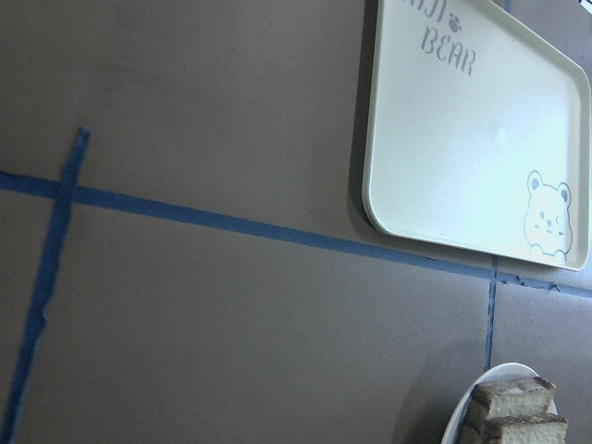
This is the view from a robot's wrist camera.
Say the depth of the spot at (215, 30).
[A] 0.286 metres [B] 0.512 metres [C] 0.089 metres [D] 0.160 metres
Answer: A
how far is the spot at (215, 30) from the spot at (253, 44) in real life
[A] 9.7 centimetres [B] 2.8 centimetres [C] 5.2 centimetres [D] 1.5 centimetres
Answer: B
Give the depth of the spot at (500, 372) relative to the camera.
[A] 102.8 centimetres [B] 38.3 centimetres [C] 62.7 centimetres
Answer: B
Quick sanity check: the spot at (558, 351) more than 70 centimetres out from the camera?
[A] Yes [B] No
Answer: B
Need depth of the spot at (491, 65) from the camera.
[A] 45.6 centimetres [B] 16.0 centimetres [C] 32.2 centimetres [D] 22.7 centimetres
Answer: A
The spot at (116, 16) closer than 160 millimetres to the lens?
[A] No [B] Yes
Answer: A
